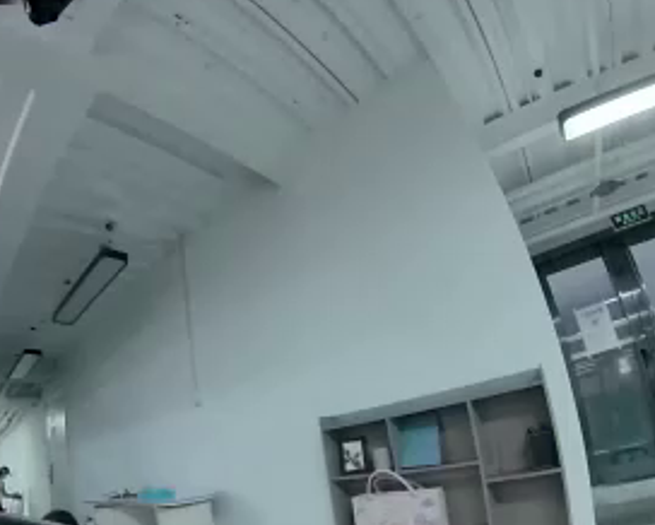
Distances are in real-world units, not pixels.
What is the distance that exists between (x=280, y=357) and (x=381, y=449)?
0.74 meters

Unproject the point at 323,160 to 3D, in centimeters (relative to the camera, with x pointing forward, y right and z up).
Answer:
(207.7, -1.3, 56.3)

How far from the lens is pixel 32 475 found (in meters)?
3.38

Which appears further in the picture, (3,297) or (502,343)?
(3,297)

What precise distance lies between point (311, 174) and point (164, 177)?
89.5cm

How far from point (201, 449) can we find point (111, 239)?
167.3 cm

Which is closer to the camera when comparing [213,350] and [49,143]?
[49,143]

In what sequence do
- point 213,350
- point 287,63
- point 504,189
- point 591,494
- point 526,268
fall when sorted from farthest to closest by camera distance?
point 504,189, point 213,350, point 287,63, point 526,268, point 591,494

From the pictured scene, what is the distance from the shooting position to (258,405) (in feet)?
5.92

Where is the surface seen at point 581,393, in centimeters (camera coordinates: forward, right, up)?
(300.3, 241.8, -105.8)

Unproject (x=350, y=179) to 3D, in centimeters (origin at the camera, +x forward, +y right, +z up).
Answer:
(192.5, 11.8, 42.1)

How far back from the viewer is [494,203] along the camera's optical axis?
1.48 meters

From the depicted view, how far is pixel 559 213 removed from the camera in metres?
3.15

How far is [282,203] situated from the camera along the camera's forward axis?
2.15 metres

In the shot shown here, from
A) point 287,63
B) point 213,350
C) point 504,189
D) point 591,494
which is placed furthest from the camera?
point 504,189

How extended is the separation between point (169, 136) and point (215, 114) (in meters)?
0.28

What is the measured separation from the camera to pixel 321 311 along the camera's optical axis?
1.77m

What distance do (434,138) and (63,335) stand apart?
13.011 feet

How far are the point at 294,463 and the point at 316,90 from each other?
190.9 centimetres

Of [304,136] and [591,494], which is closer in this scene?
[591,494]

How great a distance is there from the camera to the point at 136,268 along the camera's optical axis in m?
2.85

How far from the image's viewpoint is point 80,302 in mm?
2415

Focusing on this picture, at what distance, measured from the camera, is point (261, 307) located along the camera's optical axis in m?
2.01
